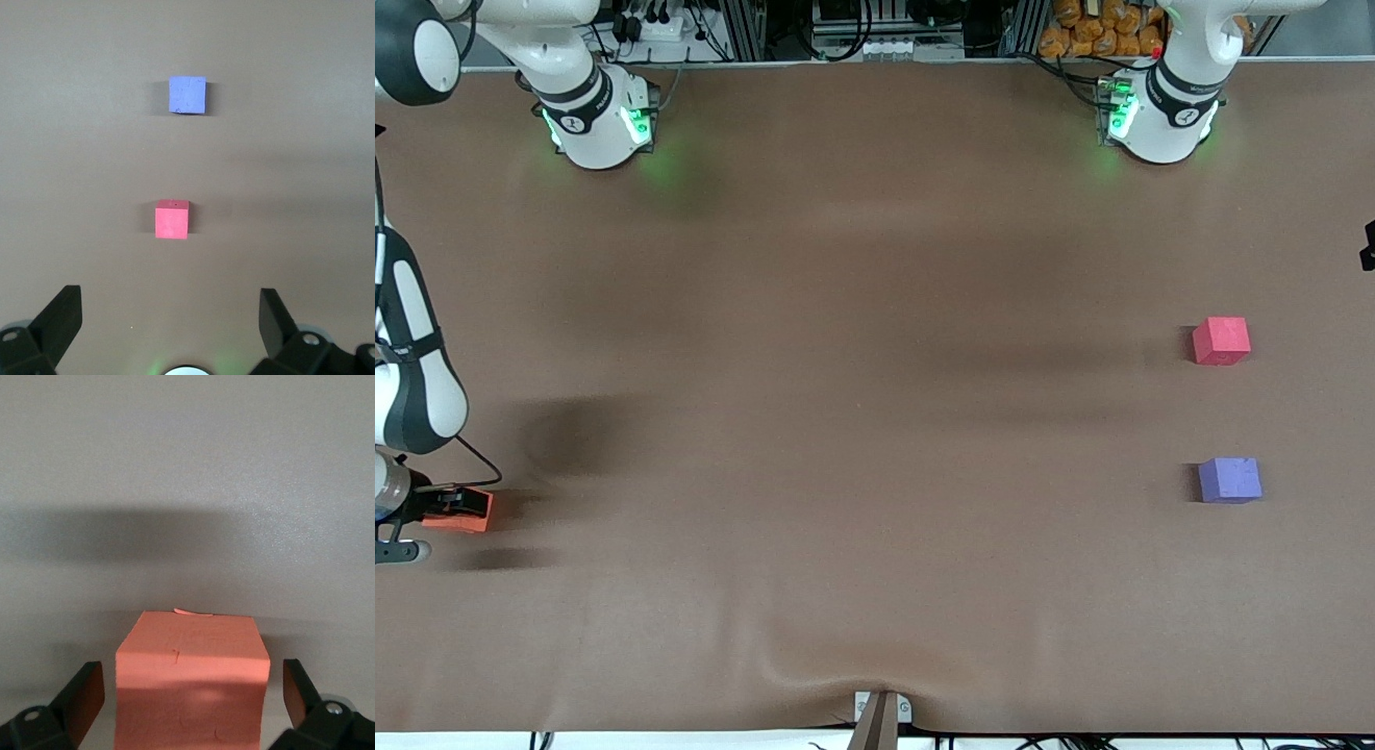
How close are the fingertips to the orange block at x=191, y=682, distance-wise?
About 4.4 cm.
